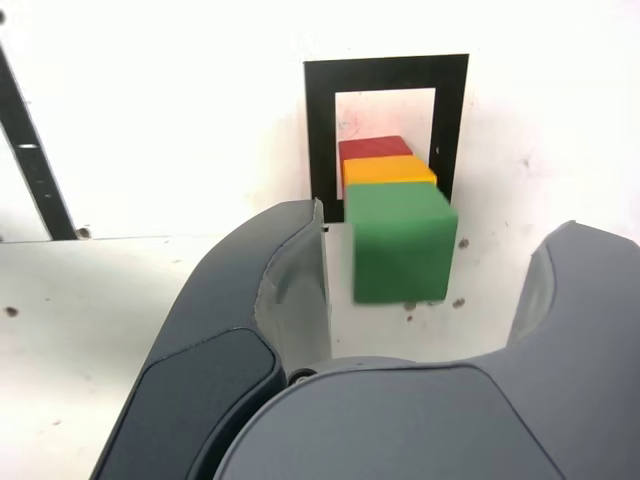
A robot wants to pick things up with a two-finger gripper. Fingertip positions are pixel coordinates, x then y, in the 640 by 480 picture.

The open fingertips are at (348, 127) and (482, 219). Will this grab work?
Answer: No

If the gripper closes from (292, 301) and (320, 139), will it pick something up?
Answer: No

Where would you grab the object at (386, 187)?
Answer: [[309, 211], [464, 239]]

